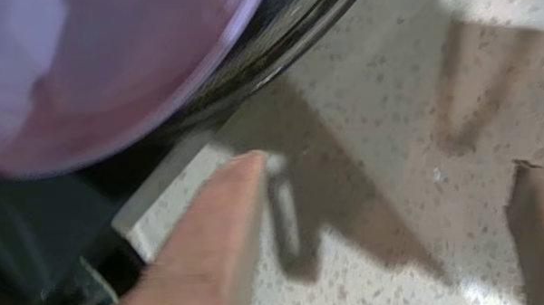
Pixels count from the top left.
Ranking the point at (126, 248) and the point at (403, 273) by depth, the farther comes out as the point at (126, 248).
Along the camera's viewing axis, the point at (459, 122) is 0.206 metres out.
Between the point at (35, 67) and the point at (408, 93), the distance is 0.124 metres.
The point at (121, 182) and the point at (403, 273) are 0.111 metres apart.
